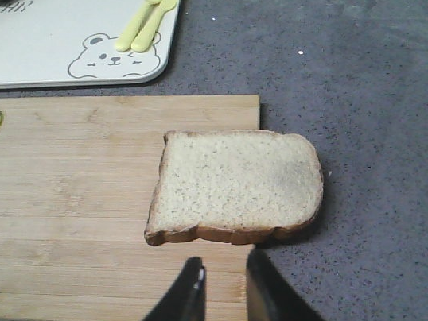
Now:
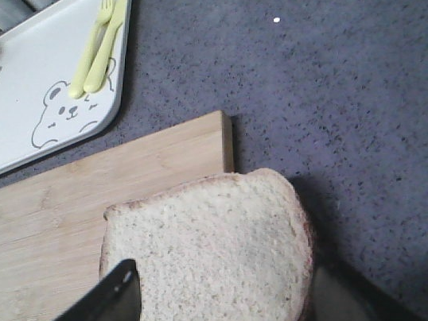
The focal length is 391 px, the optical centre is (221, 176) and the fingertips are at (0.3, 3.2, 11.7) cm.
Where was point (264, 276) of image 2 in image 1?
[290, 193]
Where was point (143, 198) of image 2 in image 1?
[200, 131]
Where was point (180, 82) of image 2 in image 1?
[218, 69]
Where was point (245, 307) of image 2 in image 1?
[276, 207]
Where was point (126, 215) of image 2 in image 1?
[184, 140]
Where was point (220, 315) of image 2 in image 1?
[258, 208]
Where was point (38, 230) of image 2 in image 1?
[84, 136]
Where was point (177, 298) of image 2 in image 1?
[226, 195]
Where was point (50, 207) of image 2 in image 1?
[97, 123]
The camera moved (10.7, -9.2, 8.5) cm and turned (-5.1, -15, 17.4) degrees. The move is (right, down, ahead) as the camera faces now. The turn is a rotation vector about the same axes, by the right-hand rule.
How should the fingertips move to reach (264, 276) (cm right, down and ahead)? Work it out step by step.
In image 1: (290, 193)
Lens distortion: small
Without the rotation = (290, 193) rotated by (5.1, 15, -17.4) degrees = (399, 119)
Shift in y = 119 - 276 = -157 px
Pixels from centre = 119 - 176 = -57 px
Depth = (focal length * move down - pixels from centre * move ahead) / shift = (391 * (-9.2) - (-57) * 8.5) / (-157) = (-3597.2 - (-484.5)) / (-157) = -3112.7 / (-157) = 19.8 cm
Right of the camera = (x - centre x) * depth / focal length = (264 - 221) * 19.8 / 391 = 2.2 cm
Down from the camera = (y - centre y) * depth / focal length = (276 - 176) * 19.8 / 391 = 5.1 cm
From the fingertips = (right, down, depth) - fingertips = (2.2, 5.1, 19.8) - (0.3, 3.2, 11.7) = (1.9, 1.9, 8.1) cm
If I closed now, would that point be between the fingertips? no
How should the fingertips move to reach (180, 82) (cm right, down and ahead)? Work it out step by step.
In image 1: (218, 69)
Lens distortion: small
Without the rotation = (218, 69) rotated by (5.1, 15, -17.4) degrees = (283, 18)
Shift in x = 283 - 180 = 103 px
Pixels from centre = 283 - 221 = 62 px
Depth = (focal length * move right - pixels from centre * move ahead) / shift = (391 * 10.7 - 62 * 8.5) / 103 = (4183.7 - 527) / 103 = 3656.7 / 103 = 35.5 cm
Right of the camera = (x - centre x) * depth / focal length = (180 - 221) * 35.5 / 391 = -3.7 cm
Down from the camera = (y - centre y) * depth / focal length = (82 - 176) * 35.5 / 391 = -8.5 cm
From the fingertips = (right, down, depth) - fingertips = (-3.7, -8.5, 35.5) - (0.3, 3.2, 11.7) = (-4.0, -11.7, 23.8) cm
If I closed now, would that point be between the fingertips? no
